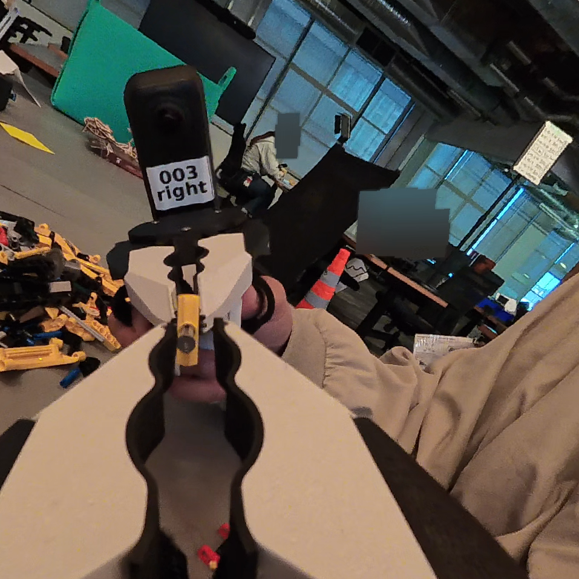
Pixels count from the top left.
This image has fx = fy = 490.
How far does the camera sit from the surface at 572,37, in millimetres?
About 4286 millimetres from the camera.
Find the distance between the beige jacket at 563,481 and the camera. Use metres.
It's roughly 0.385 metres from the lens.
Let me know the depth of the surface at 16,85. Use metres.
Somewhere near 1.236 metres.
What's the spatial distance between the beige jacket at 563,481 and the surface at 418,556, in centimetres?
Close to 38.1 centimetres.
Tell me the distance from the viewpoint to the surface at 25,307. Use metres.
0.336 metres.
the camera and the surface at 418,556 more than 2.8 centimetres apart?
yes
